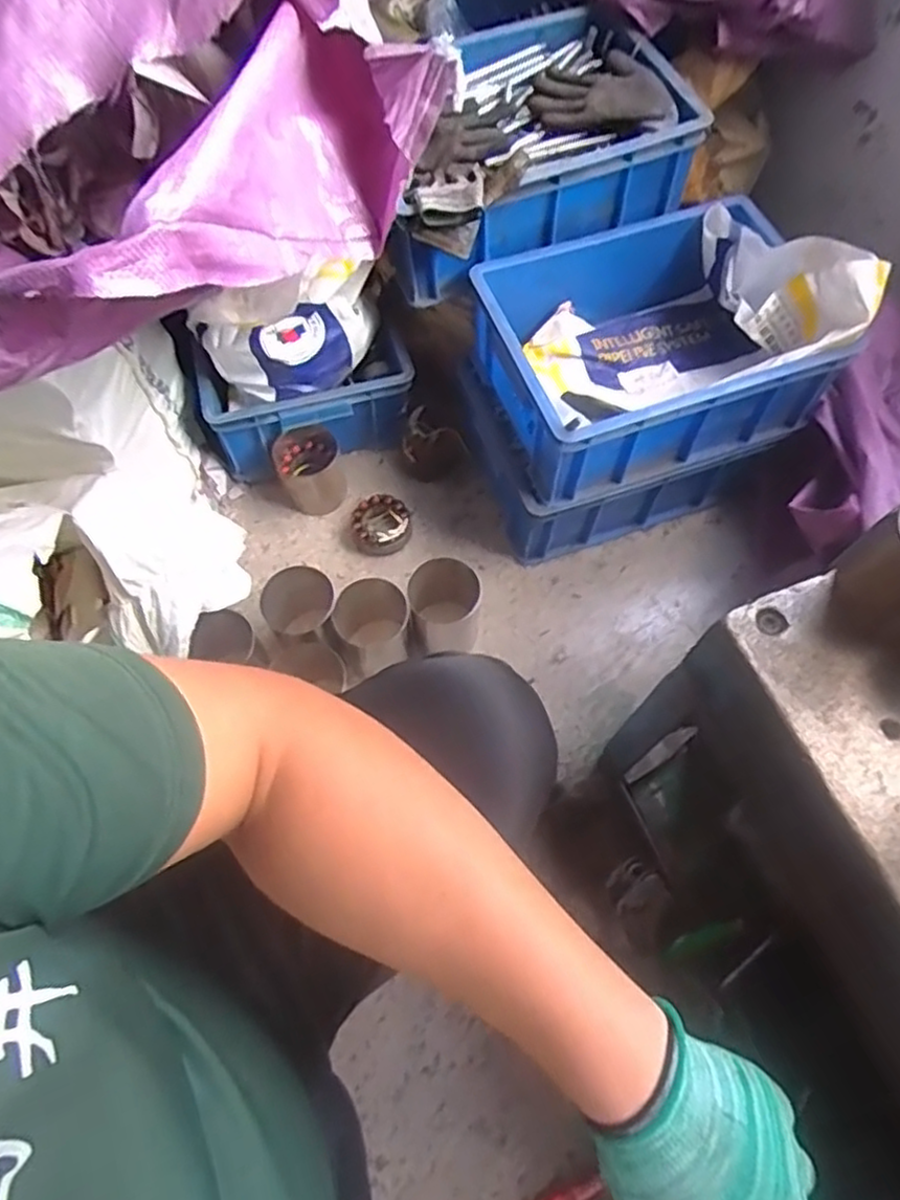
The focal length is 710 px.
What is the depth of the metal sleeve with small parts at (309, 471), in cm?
107.6
